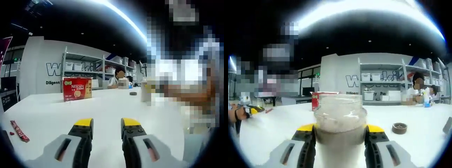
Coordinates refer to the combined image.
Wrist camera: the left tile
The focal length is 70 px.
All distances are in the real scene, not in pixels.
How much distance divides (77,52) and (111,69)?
5.399 ft

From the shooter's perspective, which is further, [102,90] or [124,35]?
[124,35]

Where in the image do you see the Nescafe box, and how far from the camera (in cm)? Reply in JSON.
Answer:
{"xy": [77, 88], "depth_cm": 53.6}

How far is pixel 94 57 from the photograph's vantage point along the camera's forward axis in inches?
102.89

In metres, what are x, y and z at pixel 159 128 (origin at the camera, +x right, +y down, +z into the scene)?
(0.146, 0.126, 0.148)

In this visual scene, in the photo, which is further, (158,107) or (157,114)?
(158,107)

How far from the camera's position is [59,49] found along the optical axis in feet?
6.781

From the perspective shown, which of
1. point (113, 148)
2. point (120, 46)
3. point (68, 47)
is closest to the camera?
point (113, 148)

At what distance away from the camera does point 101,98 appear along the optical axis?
638 millimetres

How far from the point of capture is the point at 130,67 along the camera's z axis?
4.336 metres

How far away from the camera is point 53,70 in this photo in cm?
200.7

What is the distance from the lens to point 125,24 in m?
1.762

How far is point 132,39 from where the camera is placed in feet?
8.696

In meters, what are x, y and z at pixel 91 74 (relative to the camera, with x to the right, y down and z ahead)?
(-0.746, -0.441, 3.027)

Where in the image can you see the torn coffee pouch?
(19, 130)

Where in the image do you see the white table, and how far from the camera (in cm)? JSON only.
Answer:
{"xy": [105, 108], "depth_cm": 37.4}

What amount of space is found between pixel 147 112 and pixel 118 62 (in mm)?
3661

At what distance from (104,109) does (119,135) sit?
0.687 feet

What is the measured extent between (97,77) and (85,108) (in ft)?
9.946

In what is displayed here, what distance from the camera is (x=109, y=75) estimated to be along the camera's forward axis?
3.426 m
